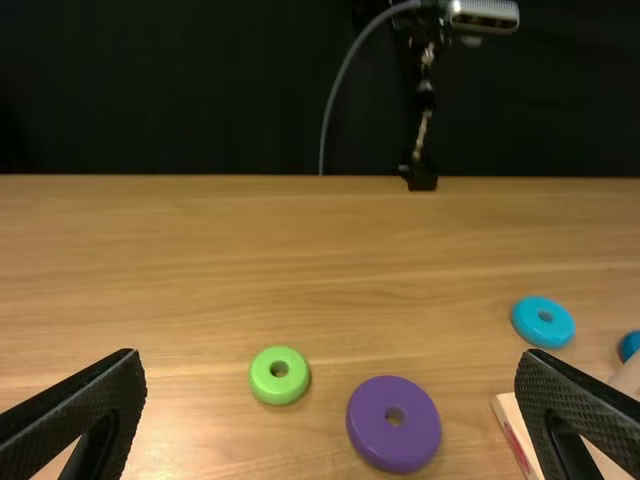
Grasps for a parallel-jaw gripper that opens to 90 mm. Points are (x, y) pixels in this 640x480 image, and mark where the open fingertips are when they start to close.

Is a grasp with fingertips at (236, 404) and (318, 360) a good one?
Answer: Yes

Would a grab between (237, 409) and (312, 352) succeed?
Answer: Yes

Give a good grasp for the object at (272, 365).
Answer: [[236, 381], [319, 379]]

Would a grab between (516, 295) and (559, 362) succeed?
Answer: Yes

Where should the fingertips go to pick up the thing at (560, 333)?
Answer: [[504, 304], [579, 349]]

